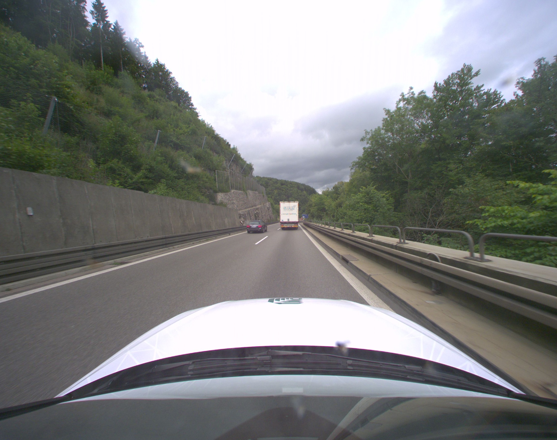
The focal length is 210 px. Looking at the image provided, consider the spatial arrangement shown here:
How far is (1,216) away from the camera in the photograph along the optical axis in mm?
5382

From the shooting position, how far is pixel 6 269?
5.12 m

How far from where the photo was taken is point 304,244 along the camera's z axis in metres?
12.0

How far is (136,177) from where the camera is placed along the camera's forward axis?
14.9 metres

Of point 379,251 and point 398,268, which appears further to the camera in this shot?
point 379,251

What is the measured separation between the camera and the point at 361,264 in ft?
20.3

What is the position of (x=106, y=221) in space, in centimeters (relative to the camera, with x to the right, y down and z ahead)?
(-710, 11, 841)

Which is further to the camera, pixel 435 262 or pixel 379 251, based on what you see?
pixel 379 251

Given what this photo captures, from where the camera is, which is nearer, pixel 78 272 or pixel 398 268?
pixel 398 268

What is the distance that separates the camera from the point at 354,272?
19.2 ft

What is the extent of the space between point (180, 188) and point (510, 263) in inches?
875

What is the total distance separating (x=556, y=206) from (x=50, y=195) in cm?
1644

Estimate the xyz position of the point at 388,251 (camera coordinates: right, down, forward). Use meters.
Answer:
(2.62, 0.79, 5.15)

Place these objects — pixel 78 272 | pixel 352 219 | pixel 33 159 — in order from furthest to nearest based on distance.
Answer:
pixel 352 219
pixel 33 159
pixel 78 272

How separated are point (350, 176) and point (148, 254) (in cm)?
5380

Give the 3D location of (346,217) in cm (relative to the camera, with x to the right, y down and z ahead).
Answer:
(812, -11, 2650)

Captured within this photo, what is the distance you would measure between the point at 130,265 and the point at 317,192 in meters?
46.3

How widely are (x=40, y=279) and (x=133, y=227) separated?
449 cm

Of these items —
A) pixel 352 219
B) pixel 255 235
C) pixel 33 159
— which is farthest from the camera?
pixel 352 219

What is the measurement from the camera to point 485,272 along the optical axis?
273 centimetres

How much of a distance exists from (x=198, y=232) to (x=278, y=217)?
45.4ft

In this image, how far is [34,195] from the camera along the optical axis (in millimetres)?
6152

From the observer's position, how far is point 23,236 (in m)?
5.78
